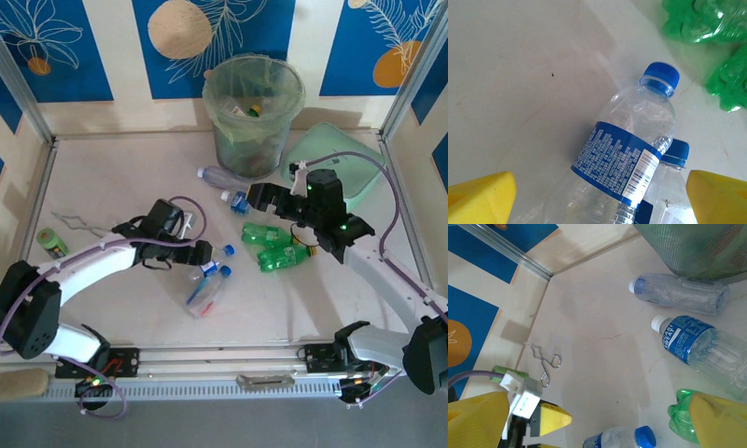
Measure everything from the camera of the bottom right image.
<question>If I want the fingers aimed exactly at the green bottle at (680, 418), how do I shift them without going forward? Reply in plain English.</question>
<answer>Translate 9.8 centimeters to the right and 11.4 centimeters down.</answer>
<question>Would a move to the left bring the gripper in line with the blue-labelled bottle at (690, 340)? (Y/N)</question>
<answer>N</answer>
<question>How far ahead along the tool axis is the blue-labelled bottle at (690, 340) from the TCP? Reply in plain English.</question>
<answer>Still 14.1 centimeters.</answer>
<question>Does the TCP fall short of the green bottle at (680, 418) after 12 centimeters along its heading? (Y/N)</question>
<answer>N</answer>
